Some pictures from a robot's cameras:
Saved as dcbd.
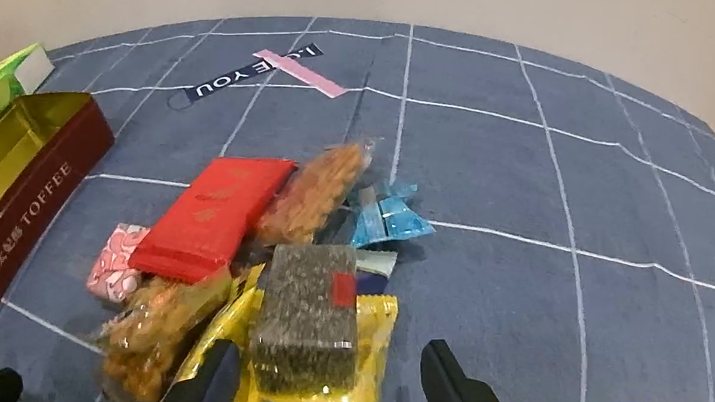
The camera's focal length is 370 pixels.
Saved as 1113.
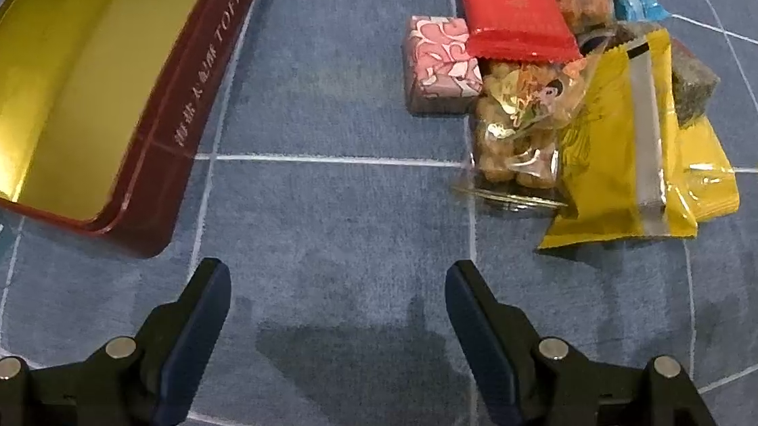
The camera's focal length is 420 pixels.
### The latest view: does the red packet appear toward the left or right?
right

